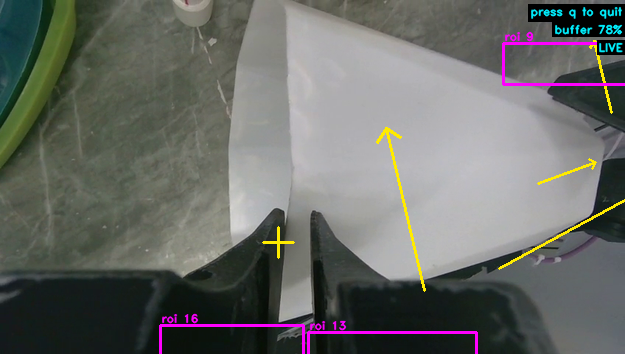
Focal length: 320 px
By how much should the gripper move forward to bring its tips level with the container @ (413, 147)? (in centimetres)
4.4 cm
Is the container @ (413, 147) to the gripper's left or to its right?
right
